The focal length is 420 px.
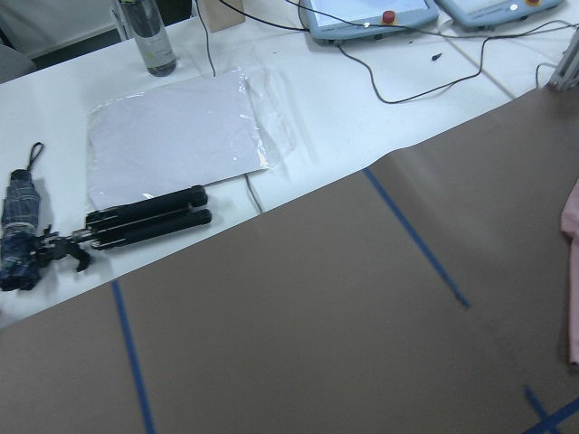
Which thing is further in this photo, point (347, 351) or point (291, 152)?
point (291, 152)

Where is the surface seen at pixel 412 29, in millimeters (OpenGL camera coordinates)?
(288, 446, -985)

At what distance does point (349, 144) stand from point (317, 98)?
0.145 meters

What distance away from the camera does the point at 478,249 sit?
57.2 cm

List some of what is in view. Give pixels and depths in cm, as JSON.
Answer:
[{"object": "folded tripod", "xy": [144, 218], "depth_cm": 71.3}]

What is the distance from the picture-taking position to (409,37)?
981mm

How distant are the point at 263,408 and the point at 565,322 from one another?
380 mm

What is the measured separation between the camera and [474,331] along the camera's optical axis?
0.515 metres

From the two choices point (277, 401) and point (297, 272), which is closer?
point (277, 401)

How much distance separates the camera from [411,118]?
2.783 feet

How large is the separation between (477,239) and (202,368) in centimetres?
40.2

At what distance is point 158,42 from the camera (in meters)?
0.903

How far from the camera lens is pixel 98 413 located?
49.2 centimetres

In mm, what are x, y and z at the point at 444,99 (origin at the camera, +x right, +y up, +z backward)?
(320, 248, -871)

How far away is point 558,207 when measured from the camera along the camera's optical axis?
0.597 metres

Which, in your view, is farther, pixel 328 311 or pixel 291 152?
pixel 291 152

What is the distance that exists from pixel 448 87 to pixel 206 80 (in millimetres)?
520

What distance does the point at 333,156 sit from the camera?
810 mm
